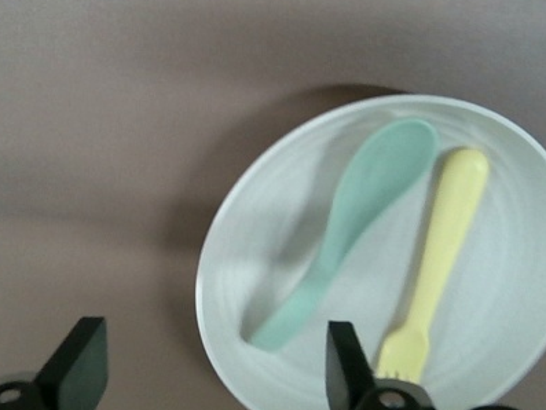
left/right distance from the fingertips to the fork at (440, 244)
11.2 centimetres right.
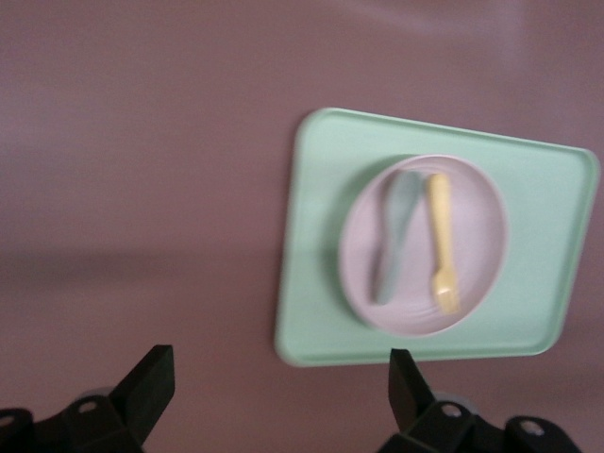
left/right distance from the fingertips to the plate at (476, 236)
20.3 centimetres right.
